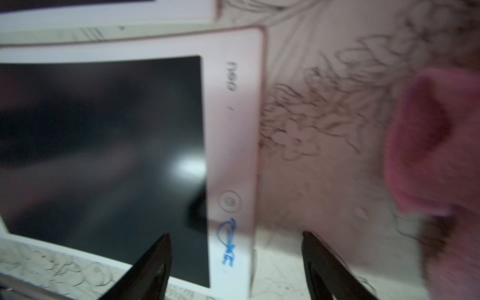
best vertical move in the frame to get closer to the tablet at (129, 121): up
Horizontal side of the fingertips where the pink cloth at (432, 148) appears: right
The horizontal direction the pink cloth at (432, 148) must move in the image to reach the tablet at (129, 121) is left.
